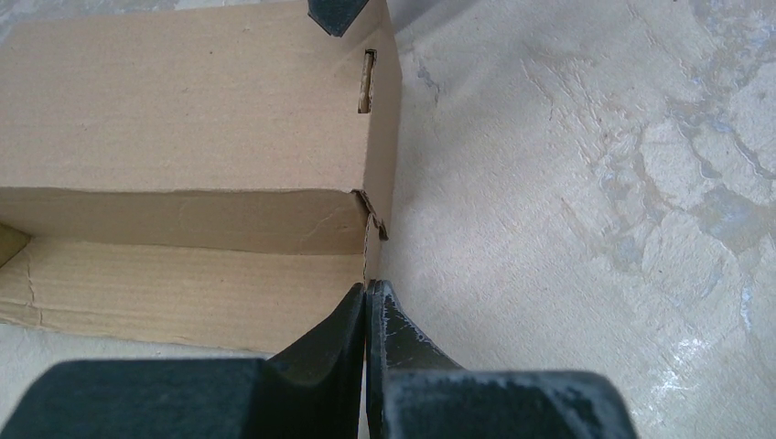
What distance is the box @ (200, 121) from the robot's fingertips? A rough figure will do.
About 90 mm.
